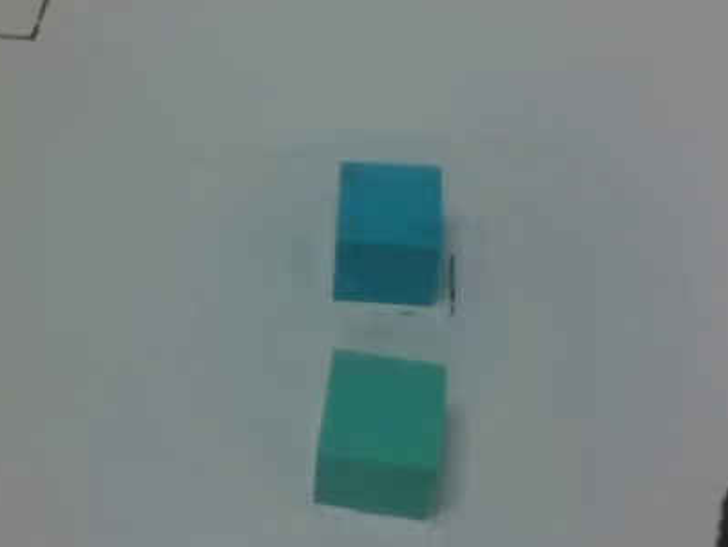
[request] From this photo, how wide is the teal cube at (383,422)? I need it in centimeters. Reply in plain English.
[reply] To grasp the teal cube at (383,422), the gripper must open about 4.1 centimeters.
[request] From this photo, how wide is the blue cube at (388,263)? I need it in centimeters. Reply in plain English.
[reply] To grasp the blue cube at (388,263), the gripper must open about 4.0 centimeters.
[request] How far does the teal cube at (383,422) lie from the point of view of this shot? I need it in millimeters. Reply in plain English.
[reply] Along the camera's viewing axis, the teal cube at (383,422) is 368 millimeters out.
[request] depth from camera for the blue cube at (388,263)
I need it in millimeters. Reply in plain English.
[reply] The distance between the lens and the blue cube at (388,263) is 423 millimeters.
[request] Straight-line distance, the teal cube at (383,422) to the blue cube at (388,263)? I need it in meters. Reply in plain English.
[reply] The estimated distance from the blue cube at (388,263) to the teal cube at (383,422) is 0.077 meters.
